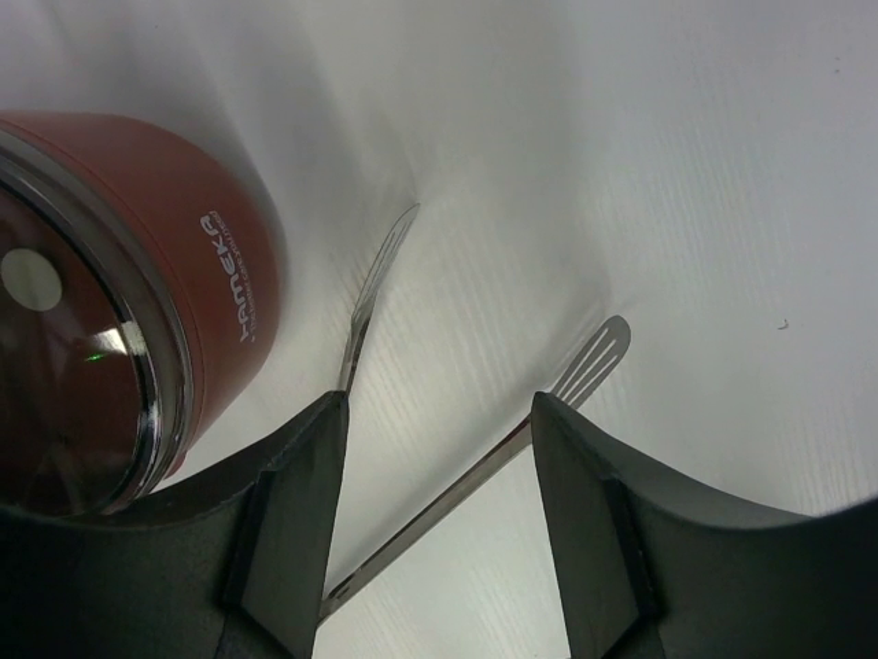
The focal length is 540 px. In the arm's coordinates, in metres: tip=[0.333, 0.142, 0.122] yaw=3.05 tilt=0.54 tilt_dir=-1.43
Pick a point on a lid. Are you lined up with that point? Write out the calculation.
Lid: at (72, 391)
Where the gripper would land: (473, 296)
Offset right in the image ≈ -0.125 m
Offset up in the image ≈ -0.008 m
Image right, in the arm's axes = (cos(yaw), sin(yaw)) = (cos(3.05), sin(3.05)) = (-0.996, 0.091)
Image up, in the arm's axes = (-sin(yaw), cos(yaw)) = (-0.091, -0.996)
Move = offset right * image right + offset up * image up = -0.125 * (-0.996, 0.091) + (-0.008) * (-0.091, -0.996) = (0.125, -0.003) m
New position = tip + move = (0.333, 0.142) + (0.125, -0.003) = (0.458, 0.139) m
Distance to move = sqrt(0.125^2 + (-0.003)^2) = 0.125 m
Lined up (within 0.02 m)? 0.125 >= 0.02, so no
